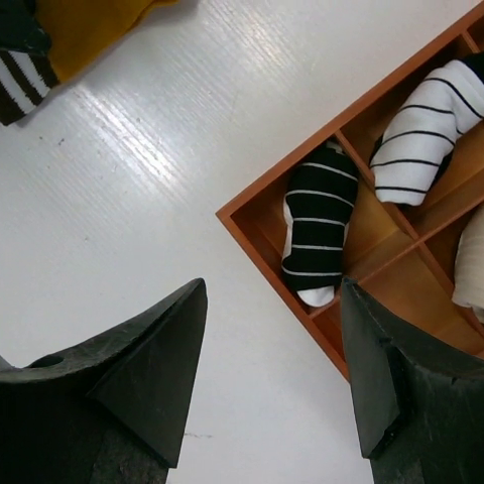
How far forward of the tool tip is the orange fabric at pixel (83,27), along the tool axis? 20.3 cm
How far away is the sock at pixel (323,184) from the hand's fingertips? 11.0 cm
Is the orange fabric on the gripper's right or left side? left
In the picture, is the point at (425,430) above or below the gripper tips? below
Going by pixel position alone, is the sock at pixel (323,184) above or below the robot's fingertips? above
